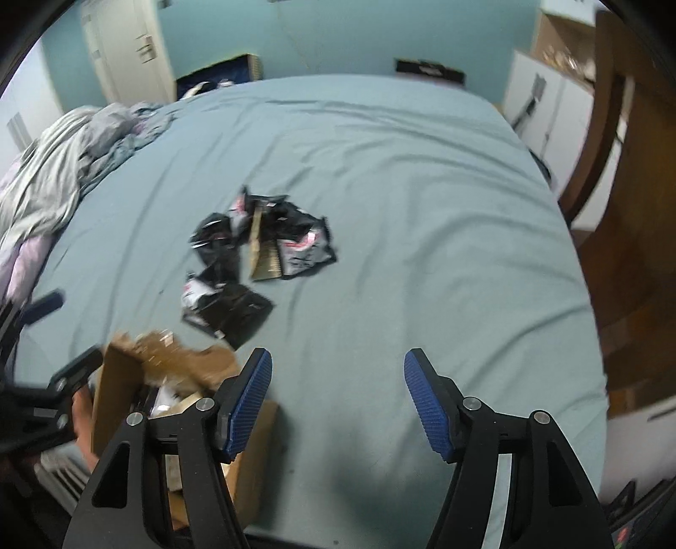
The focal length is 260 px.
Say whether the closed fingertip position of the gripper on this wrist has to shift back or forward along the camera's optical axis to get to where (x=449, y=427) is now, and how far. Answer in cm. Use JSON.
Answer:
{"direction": "back", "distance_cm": 6.3}

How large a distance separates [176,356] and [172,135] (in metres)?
0.69

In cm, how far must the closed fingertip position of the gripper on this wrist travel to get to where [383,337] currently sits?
13.3

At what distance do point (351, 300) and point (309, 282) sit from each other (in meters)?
0.05

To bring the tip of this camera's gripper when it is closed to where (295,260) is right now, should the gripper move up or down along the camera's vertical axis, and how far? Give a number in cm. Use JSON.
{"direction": "up", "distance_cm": 6.4}

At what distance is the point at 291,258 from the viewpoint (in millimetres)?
276

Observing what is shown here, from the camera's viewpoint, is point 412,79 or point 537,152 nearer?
point 537,152

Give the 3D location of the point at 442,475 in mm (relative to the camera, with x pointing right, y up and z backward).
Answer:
(99, -179, -183)

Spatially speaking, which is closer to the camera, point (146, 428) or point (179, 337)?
point (146, 428)

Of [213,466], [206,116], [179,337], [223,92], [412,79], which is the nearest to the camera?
[213,466]

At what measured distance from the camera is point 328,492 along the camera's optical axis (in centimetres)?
18.5

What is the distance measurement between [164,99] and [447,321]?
7.995ft

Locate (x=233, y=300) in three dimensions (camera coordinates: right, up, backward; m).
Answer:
(-0.104, -0.014, -0.245)

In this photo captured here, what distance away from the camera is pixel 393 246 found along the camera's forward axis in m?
0.30

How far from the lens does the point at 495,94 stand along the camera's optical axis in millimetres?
1114

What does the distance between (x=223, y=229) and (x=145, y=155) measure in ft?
1.67

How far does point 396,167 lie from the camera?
38.1cm

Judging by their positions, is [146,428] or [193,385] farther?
[193,385]

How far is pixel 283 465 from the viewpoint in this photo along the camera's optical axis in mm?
199

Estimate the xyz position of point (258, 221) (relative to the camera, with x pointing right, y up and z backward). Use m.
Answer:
(-0.092, 0.076, -0.286)

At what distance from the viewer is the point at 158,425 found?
0.06 meters

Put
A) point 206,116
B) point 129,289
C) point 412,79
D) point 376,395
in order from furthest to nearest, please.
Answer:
point 412,79, point 206,116, point 129,289, point 376,395

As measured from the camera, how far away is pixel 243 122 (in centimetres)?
50.3

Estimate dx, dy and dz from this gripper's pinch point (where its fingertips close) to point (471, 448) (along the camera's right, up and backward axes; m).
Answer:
(0.036, -0.009, 0.074)

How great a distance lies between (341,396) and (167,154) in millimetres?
640

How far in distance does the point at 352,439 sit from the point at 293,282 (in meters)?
0.18

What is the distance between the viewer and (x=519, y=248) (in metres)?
0.30
